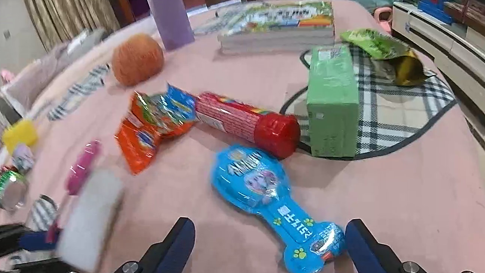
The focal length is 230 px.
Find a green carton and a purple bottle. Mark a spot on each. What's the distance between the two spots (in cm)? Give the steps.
Green carton: pixel (331, 97), depth ≈ 13.0 cm
Purple bottle: pixel (169, 7), depth ≈ 31.8 cm
Offset across the image ≈ 31.9 cm
Depth offset = 31.8 − 13.0 = 18.8 cm
Distance = √(offset across the image² + depth offset²) = √(31.9² + 18.8²) = 37.0 cm
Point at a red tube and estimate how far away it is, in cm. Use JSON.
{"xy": [245, 123], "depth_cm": 15.5}
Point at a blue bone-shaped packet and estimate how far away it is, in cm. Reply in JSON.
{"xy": [275, 205], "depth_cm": 13.2}
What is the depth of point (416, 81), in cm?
18.0
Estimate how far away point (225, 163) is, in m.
0.151
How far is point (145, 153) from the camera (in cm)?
18.9
